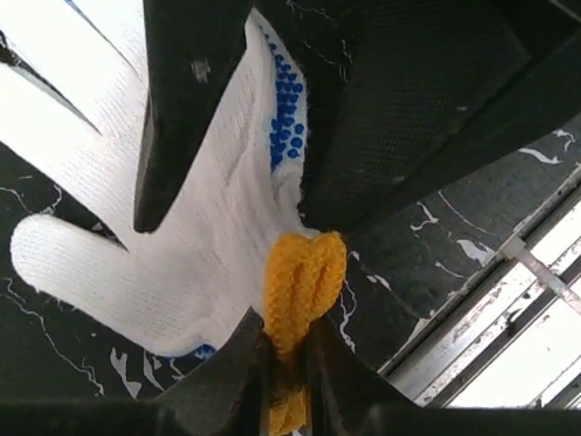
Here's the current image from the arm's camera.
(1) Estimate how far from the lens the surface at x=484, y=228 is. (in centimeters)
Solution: It's about 19.8 cm away.
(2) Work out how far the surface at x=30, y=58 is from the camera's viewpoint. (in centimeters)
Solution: Somewhere near 23.1 cm.
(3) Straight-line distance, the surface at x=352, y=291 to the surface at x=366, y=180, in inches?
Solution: My estimate is 3.5 in.
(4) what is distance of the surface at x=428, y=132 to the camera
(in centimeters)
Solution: 11.2 cm, roughly.
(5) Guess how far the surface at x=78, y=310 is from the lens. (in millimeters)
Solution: Close to 231 mm.
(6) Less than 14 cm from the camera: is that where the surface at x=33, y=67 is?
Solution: No
